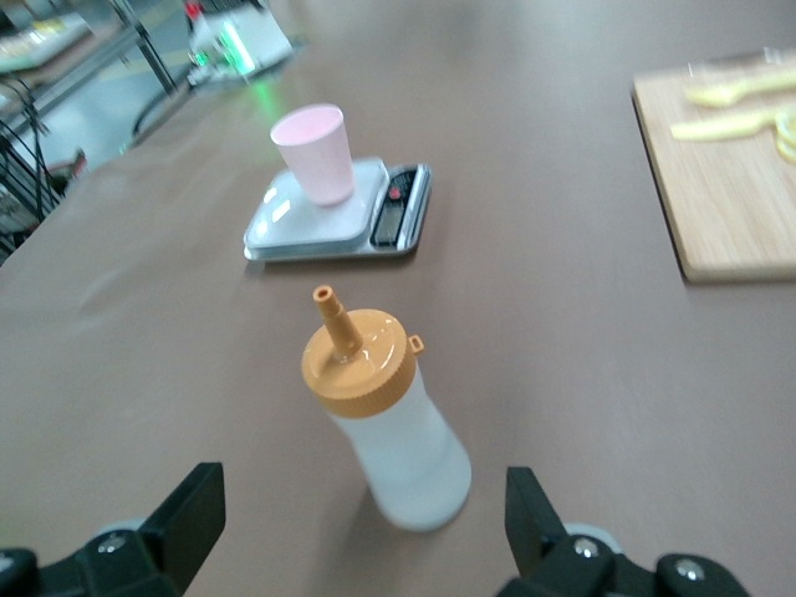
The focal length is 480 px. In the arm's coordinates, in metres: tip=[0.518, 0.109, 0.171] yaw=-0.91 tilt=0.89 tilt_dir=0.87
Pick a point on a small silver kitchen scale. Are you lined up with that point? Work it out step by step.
Small silver kitchen scale: pixel (377, 223)
Going straight down, the gripper lands at: (457, 590)
Error right in the image: about -0.048 m
Error up in the image: about 0.344 m
Image right, in the arm's axes = (cos(yaw), sin(yaw)) = (cos(-0.91), sin(-0.91)) = (0.614, -0.790)
Image up, in the arm's axes = (-sin(yaw), cos(yaw)) = (0.790, 0.614)
Move = error right * image right + error up * image up = -0.048 * (0.614, -0.790) + 0.344 * (0.790, 0.614) = (0.242, 0.249) m
Goal = tip + move = (0.518, 0.109) + (0.242, 0.249) = (0.760, 0.358) m
Distance to move = sqrt(0.242^2 + 0.249^2) = 0.347 m
Lined up (within 0.02 m)? 0.347 >= 0.02, so no
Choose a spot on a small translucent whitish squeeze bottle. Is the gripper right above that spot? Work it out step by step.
Small translucent whitish squeeze bottle: pixel (361, 370)
Going straight down, the gripper lands at: (457, 590)
Error right in the image: about -0.010 m
Error up in the image: about 0.057 m
Image right, in the arm's axes = (cos(yaw), sin(yaw)) = (cos(-0.91), sin(-0.91)) = (0.614, -0.790)
Image up, in the arm's axes = (-sin(yaw), cos(yaw)) = (0.790, 0.614)
Move = error right * image right + error up * image up = -0.010 * (0.614, -0.790) + 0.057 * (0.790, 0.614) = (0.039, 0.043) m
Goal = tip + move = (0.518, 0.109) + (0.039, 0.043) = (0.557, 0.152) m
Distance to move = sqrt(0.039^2 + 0.043^2) = 0.058 m
Lined up (within 0.02 m)? 0.058 >= 0.02, so no
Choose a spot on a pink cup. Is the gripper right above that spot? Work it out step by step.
Pink cup: pixel (311, 137)
Going straight down, the gripper lands at: (457, 590)
Error right in the image: about -0.097 m
Error up in the image: about 0.403 m
Image right, in the arm's axes = (cos(yaw), sin(yaw)) = (cos(-0.91), sin(-0.91)) = (0.614, -0.790)
Image up, in the arm's axes = (-sin(yaw), cos(yaw)) = (0.790, 0.614)
Move = error right * image right + error up * image up = -0.097 * (0.614, -0.790) + 0.403 * (0.790, 0.614) = (0.259, 0.324) m
Goal = tip + move = (0.518, 0.109) + (0.259, 0.324) = (0.777, 0.433) m
Distance to move = sqrt(0.259^2 + 0.324^2) = 0.415 m
Lined up (within 0.02 m)? 0.415 >= 0.02, so no
